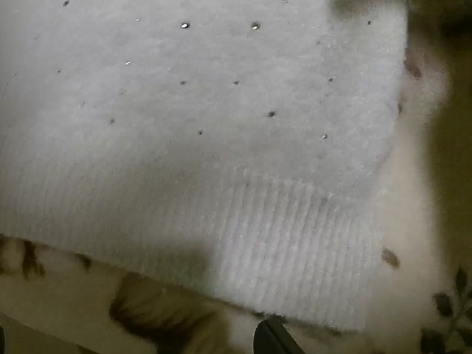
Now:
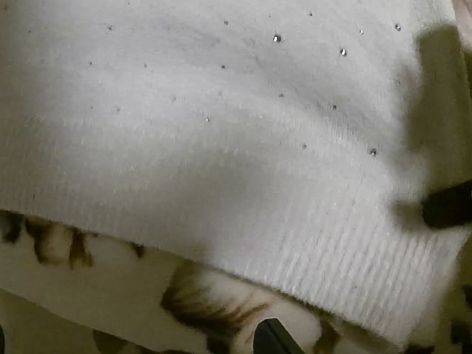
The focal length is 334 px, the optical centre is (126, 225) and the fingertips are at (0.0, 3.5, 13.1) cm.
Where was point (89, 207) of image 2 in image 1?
[39, 221]
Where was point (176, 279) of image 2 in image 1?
[122, 290]
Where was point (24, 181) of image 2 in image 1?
out of view
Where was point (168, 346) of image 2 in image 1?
out of view
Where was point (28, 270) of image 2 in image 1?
out of view
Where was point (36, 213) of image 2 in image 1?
out of view
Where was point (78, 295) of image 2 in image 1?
[35, 305]
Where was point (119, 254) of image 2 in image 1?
[67, 266]
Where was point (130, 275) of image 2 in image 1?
[79, 286]
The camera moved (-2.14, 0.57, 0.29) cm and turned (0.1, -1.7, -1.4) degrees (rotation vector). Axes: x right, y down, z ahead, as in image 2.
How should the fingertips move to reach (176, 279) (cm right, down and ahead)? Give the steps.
In image 1: (122, 290)
Lens distortion: small
Corrected for the turn = (122, 290) rotated by (-0.1, 1.7, 1.4) degrees = (130, 291)
Disparity in x = 130 − 176 = -46 px
Pixels from centre = 130 − 126 = 4 px
Depth = (focal length × move right − pixels from centre × move ahead) / disparity = (334 × (-2.14) − 4 × 0.29) / (-46) = (-714.76 − 1.16) / (-46) = -715.92 / (-46) = 15.6 cm
Right of the camera = (x − centre x) × depth / focal length = (176 − 126) × 15.6 / 334 = 2.3 cm
Down from the camera = (y − centre y) × depth / focal length = (279 − 225) × 15.6 / 334 = 2.5 cm
Offset = (right, down, depth) − fingertips = (2.3, 2.5, 15.6) − (0.0, 3.5, 13.1) = (2.3, -1.0, 2.5) cm
If I closed now, would that point be between the fingertips? no
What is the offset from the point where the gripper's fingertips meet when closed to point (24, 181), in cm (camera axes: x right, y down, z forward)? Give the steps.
In image 1: out of view, so can't triangulate
Depth ≈ 17.5 cm
Right of the camera ≈ -5.5 cm
Down from the camera ≈ -2.4 cm
Offset = (right, down, depth) − fingertips = (-5.5, -2.4, 17.5) − (0.0, 3.5, 13.1) = (-5.5, -5.9, 4.4) cm
If I closed now, would that point be between the fingertips? no
